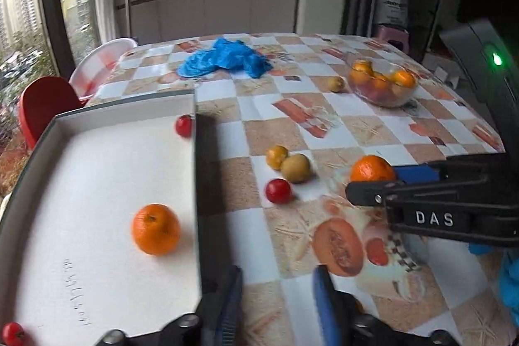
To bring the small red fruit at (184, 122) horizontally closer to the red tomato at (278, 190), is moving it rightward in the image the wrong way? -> No.
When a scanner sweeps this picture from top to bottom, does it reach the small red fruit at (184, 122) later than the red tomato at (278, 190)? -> No.
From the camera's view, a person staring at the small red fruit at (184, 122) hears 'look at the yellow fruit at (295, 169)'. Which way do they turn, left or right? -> Right.
